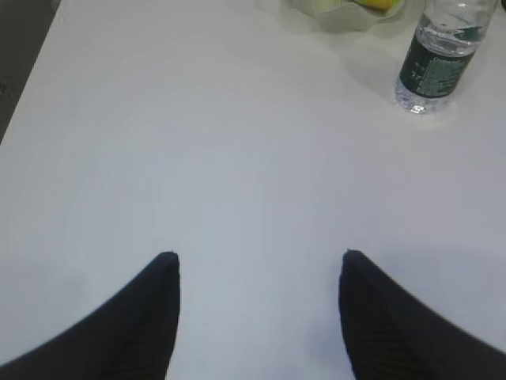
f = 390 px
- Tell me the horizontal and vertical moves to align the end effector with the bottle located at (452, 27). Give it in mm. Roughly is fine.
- Right 171mm, up 72mm.
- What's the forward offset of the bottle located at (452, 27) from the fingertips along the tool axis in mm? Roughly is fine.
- 270mm.
